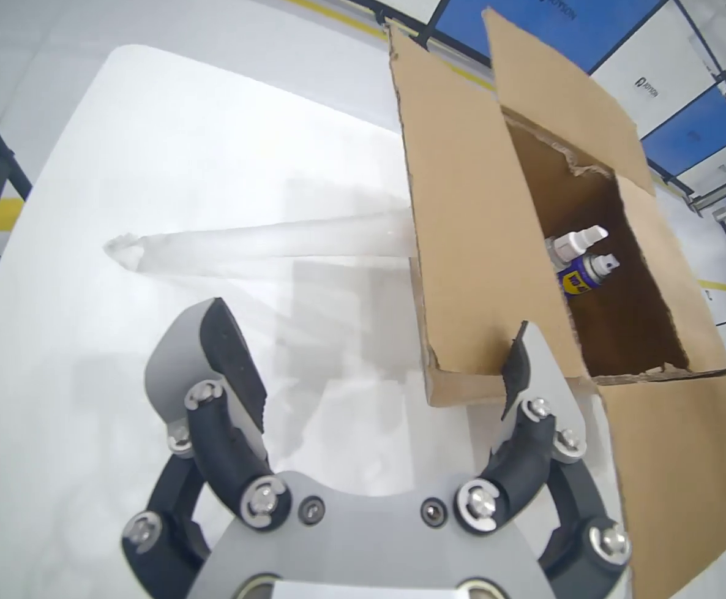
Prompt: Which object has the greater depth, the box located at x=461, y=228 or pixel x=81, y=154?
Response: Ranking the box located at x=461, y=228 and pixel x=81, y=154 by depth, the farther comes out as pixel x=81, y=154.

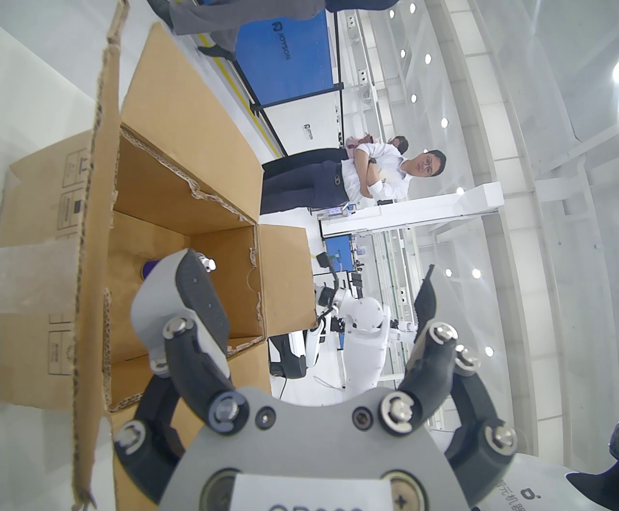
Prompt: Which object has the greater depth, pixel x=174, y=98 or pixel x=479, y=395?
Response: Ranking pixel x=174, y=98 and pixel x=479, y=395 by depth, the farther comes out as pixel x=174, y=98.

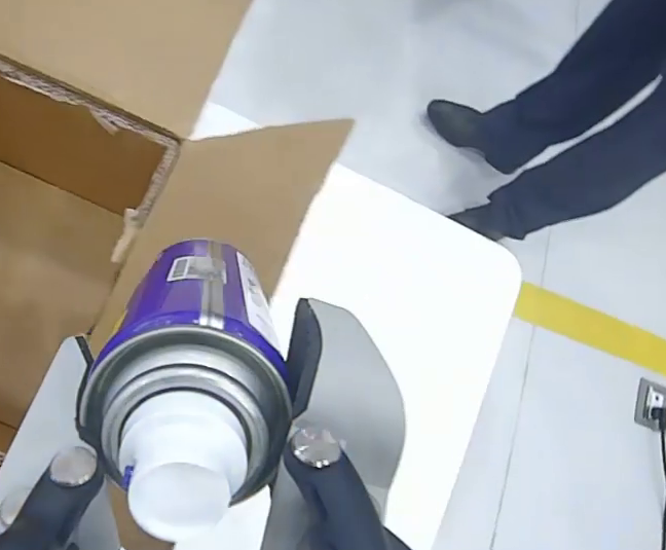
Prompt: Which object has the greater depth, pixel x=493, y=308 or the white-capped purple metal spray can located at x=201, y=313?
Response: Ranking pixel x=493, y=308 and the white-capped purple metal spray can located at x=201, y=313 by depth, the farther comes out as pixel x=493, y=308.

